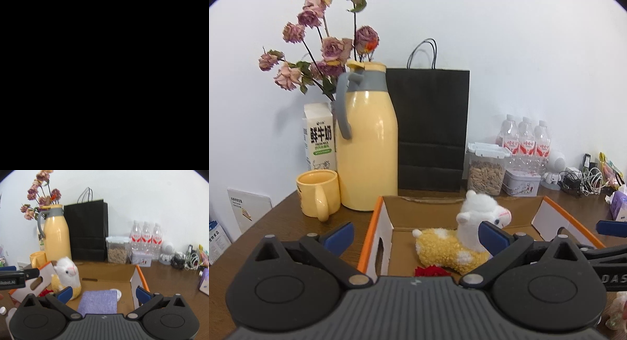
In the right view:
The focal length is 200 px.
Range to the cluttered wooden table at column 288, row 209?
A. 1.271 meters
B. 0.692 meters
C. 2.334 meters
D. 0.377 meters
D. 0.377 meters
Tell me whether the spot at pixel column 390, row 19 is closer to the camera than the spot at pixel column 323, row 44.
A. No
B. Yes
A. No
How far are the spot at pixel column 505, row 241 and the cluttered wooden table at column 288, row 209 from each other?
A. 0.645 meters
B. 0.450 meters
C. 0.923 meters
B. 0.450 meters
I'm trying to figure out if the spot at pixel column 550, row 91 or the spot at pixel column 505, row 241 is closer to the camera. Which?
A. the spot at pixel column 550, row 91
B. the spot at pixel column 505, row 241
B. the spot at pixel column 505, row 241
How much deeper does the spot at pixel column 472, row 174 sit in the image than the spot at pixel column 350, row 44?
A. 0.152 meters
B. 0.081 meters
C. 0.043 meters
A. 0.152 meters
